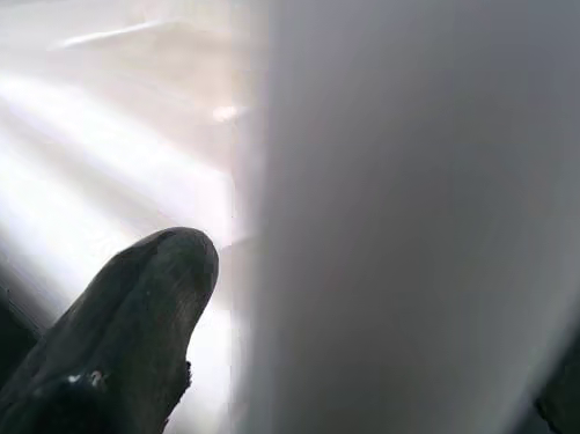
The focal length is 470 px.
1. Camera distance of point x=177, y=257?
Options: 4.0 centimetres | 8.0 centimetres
8.0 centimetres
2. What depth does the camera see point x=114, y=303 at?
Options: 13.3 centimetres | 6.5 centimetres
6.5 centimetres
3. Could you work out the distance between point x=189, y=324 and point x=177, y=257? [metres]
0.019 metres
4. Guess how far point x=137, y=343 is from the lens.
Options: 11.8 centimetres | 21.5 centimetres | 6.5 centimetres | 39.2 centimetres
6.5 centimetres
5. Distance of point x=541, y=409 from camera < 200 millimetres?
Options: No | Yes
Yes
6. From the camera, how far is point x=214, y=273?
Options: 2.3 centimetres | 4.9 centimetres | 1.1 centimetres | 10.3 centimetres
10.3 centimetres
